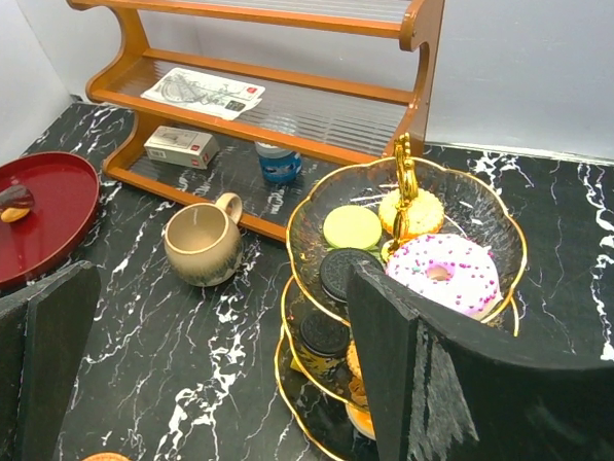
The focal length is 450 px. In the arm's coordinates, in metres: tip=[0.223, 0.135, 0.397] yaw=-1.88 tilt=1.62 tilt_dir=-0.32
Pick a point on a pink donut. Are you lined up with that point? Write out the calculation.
Pink donut: at (443, 271)
Where the gripper would land if lowered vertically: below the image
Offset right in the image ≈ 0.114 m
Offset up in the image ≈ 0.080 m
Image right, in the arm's axes = (cos(yaw), sin(yaw)) = (cos(-1.88), sin(-1.88)) = (-0.304, -0.953)
Image up, in the arm's axes = (-sin(yaw), cos(yaw)) = (0.953, -0.304)
Move = offset right * image right + offset up * image up = 0.114 * (-0.304, -0.953) + 0.080 * (0.953, -0.304) = (0.042, -0.133) m
Target = tip + move = (0.223, 0.135) + (0.042, -0.133) = (0.265, 0.002) m
Length of the move = sqrt(0.042^2 + (-0.133)^2) = 0.139 m
Lined up (within 0.02 m)? 0.139 >= 0.02, so no
